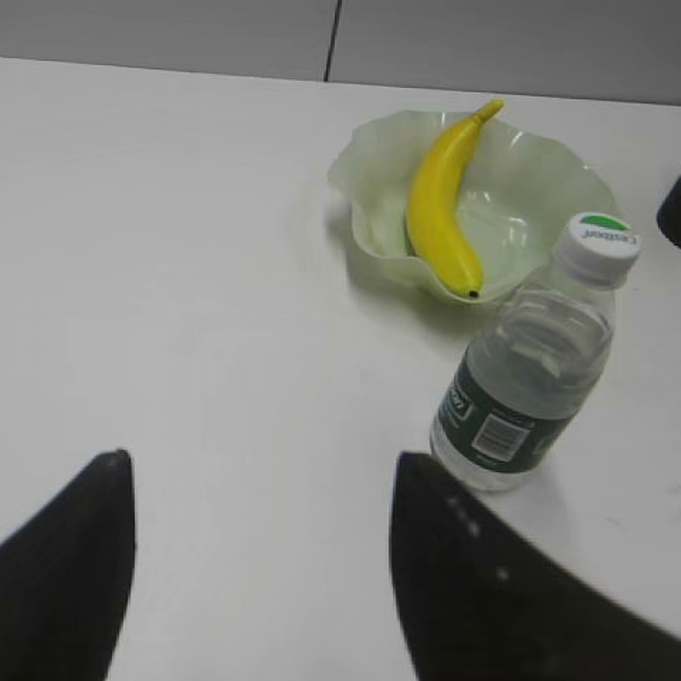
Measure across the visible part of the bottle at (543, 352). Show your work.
Physical size ≈ 5.5 cm
Opposite edges: (497, 316), (592, 390)
Size in the image = √((592 - 497)² + (390 - 316)²) = 120 px
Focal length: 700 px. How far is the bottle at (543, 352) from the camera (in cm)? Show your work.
Depth = focal length · physical size / size in the image = 700 · 5.5 / 120 = 32.1 cm
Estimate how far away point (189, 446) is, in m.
0.409
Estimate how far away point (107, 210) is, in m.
0.548
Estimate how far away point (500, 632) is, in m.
0.073
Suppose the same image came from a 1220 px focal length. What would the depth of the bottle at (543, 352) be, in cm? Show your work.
Depth = focal length · physical size / size in the image = 1220 · 5.5 / 120 = 55.9 cm
